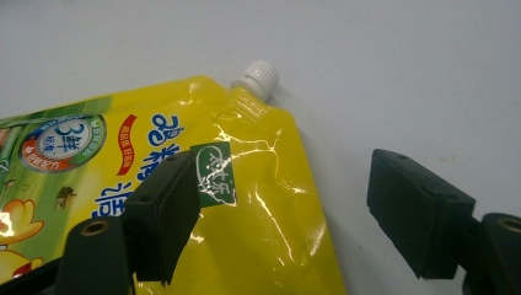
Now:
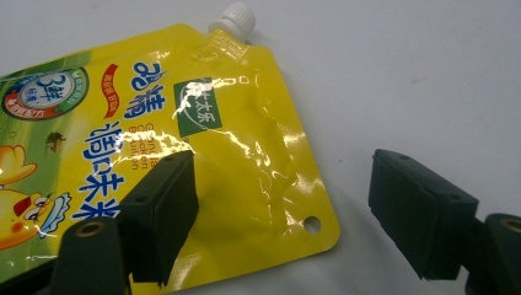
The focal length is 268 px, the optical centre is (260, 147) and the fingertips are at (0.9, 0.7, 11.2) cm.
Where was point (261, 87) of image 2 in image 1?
[280, 156]
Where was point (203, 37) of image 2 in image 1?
[224, 94]
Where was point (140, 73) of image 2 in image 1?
[158, 126]
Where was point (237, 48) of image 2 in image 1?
[258, 109]
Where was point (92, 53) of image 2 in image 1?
[112, 99]
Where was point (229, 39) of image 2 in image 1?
[250, 100]
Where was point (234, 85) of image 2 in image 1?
[252, 152]
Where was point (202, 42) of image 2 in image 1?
[222, 99]
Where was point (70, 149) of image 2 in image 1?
[79, 207]
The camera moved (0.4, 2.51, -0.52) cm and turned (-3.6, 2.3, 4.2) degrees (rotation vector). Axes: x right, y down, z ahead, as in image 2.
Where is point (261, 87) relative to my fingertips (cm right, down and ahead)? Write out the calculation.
Match in image 1: (280, 156)
Lens distortion: small
Without the rotation = (280, 156) rotated by (3.6, -2.3, -4.2) degrees = (269, 138)
Disparity in y = 138 - 87 = 51 px
Pixels from centre = 138 - 147 = -9 px
Depth = (focal length * move down - pixels from centre * move ahead) / disparity = (268 * 2.51 - (-9) * (-0.52)) / 51 = (672.68 - 4.68) / 51 = 668 / 51 = 13.1 cm
Right of the camera = (x - centre x) * depth / focal length = (261 - 260) * 13.1 / 268 = 0.0 cm
Down from the camera = (y - centre y) * depth / focal length = (87 - 147) * 13.1 / 268 = -2.9 cm
Offset = (right, down, depth) - fingertips = (0.0, -2.9, 13.1) - (0.9, 0.7, 11.2) = (-0.9, -3.6, 1.9) cm
Would closing now pinch that exact spot? no
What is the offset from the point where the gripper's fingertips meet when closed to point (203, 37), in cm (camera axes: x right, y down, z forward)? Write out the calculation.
Match in image 1: (224, 94)
Lens distortion: small
Without the rotation = (224, 94) rotated by (3.6, -2.3, -4.2) degrees = (208, 79)
Disparity in y = 79 - 37 = 42 px
Pixels from centre = 79 - 147 = -68 px
Depth = (focal length * move down - pixels from centre * move ahead) / disparity = (268 * 2.51 - (-68) * (-0.52)) / 42 = (672.68 - 35.36) / 42 = 637.32 / 42 = 15.2 cm
Right of the camera = (x - centre x) * depth / focal length = (203 - 260) * 15.2 / 268 = -3.2 cm
Down from the camera = (y - centre y) * depth / focal length = (37 - 147) * 15.2 / 268 = -6.2 cm
Offset = (right, down, depth) - fingertips = (-3.2, -6.2, 15.2) - (0.9, 0.7, 11.2) = (-4.1, -6.9, 4.0) cm
Would closing now pinch that exact spot? no
